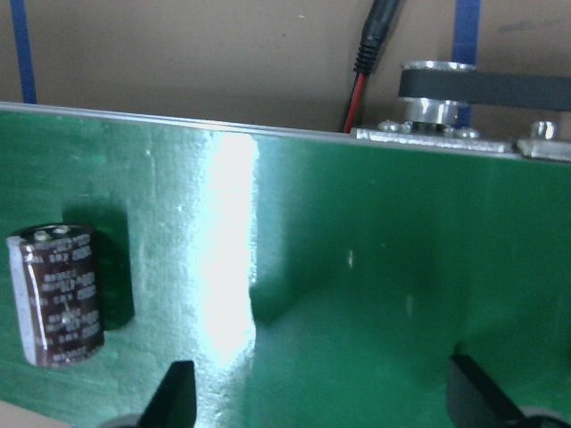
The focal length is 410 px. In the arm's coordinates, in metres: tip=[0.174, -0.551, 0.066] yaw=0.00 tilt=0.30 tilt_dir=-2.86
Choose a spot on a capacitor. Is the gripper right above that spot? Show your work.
Capacitor: at (52, 263)
Spot straight below the gripper: (318, 366)
Offset right in the picture: about -0.097 m
Offset up in the picture: about 0.042 m
Picture right, in the arm's axes = (cos(yaw), sin(yaw)) = (cos(0.00), sin(0.00)) = (1.000, 0.000)
Picture up, in the arm's axes = (-sin(yaw), cos(yaw)) = (0.000, 1.000)
Move = offset right * picture right + offset up * picture up = -0.097 * (1.000, 0.000) + 0.042 * (0.000, 1.000) = (-0.097, 0.042) m
New position = tip + move = (0.174, -0.551) + (-0.097, 0.042) = (0.077, -0.509) m
Distance to move = sqrt((-0.097)^2 + 0.042^2) = 0.106 m
Lined up (within 0.02 m)? 0.106 >= 0.02, so no
